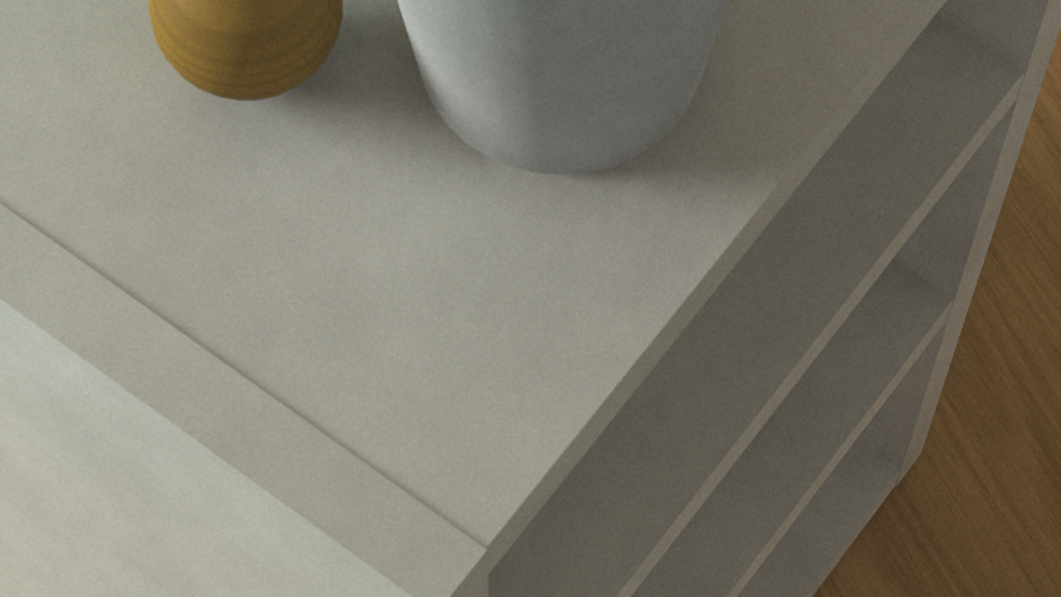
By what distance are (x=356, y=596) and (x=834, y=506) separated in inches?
18.44

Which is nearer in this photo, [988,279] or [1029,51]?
[1029,51]

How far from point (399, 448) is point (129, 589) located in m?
0.182

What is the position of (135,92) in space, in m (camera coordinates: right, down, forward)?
(-0.083, -0.043, 0.628)

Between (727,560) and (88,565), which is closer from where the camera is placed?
(88,565)

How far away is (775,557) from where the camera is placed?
1.048 meters

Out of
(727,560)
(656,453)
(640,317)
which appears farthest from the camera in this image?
(727,560)

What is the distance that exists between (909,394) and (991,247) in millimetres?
131

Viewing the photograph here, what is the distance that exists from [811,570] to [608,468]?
0.311 meters

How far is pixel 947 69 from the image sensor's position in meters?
0.797

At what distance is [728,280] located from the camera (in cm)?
77.1

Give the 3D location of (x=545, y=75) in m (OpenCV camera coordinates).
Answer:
(0.003, -0.043, 0.569)

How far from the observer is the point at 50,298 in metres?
0.608

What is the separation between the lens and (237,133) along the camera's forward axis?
0.624m

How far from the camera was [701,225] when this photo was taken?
61.5 centimetres

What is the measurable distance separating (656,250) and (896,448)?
0.453m

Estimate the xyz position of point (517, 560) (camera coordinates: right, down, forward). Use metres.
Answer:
(-0.003, 0.065, 0.739)

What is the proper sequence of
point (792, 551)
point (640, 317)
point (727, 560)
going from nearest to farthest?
point (640, 317), point (727, 560), point (792, 551)

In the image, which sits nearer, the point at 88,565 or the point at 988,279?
the point at 88,565

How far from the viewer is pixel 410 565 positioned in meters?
0.584

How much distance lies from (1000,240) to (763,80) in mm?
507

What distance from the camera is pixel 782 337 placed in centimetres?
76.4

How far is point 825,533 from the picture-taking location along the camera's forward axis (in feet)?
3.449
